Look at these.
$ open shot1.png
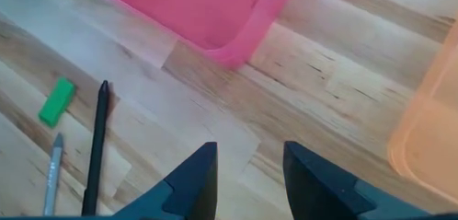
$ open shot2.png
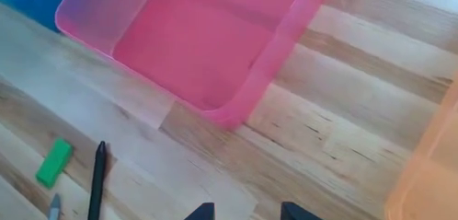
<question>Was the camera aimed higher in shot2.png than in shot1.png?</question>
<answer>Yes.</answer>
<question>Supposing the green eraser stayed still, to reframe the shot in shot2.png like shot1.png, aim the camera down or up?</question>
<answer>Down.</answer>
